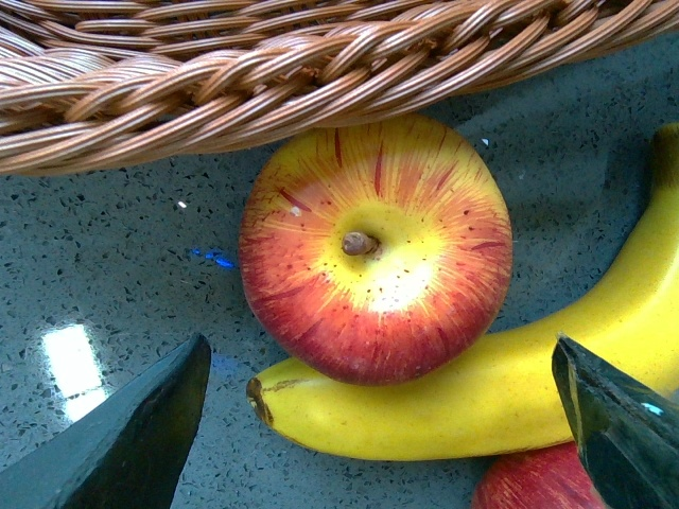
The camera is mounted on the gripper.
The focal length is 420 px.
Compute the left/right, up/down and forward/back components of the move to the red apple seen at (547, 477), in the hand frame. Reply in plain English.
Roughly 0.060 m to the right, 0.062 m down and 0.006 m forward.
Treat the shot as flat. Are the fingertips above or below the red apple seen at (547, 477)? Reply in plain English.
In the shot, the fingertips are above the red apple seen at (547, 477).
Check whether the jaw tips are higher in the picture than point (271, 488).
Yes.
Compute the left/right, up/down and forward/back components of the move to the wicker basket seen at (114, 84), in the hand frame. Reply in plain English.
Roughly 0.050 m to the left, 0.059 m up and 0.005 m forward.
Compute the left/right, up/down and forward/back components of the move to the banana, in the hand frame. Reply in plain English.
Roughly 0.040 m to the right, 0.038 m down and 0.017 m forward.
